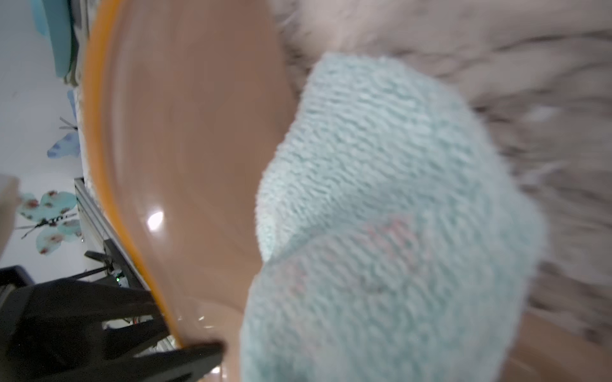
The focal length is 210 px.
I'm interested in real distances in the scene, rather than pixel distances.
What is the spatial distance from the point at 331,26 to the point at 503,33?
0.210 ft

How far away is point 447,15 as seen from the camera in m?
0.077

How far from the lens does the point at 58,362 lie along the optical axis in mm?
104

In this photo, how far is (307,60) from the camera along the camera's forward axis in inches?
4.15

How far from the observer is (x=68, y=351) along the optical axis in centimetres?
10.4

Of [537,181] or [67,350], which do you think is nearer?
[537,181]

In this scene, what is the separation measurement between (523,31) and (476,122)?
1.07 inches

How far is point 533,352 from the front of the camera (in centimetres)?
7.9

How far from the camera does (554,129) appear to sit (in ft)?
0.221

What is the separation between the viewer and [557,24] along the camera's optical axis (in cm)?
6.4

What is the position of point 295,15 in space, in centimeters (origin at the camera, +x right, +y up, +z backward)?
(-0.6, 8.2, -10.8)

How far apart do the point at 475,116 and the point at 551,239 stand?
1.82 inches

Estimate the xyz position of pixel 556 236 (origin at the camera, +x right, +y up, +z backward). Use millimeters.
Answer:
(83, -14, -71)

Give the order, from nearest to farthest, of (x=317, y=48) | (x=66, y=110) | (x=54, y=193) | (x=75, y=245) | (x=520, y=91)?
1. (x=520, y=91)
2. (x=317, y=48)
3. (x=66, y=110)
4. (x=54, y=193)
5. (x=75, y=245)

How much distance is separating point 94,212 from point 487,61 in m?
0.585

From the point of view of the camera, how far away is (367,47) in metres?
0.090

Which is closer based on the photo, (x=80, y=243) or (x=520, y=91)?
(x=520, y=91)

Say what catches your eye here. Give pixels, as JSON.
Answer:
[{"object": "pale aqua cloth", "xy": [380, 214]}]
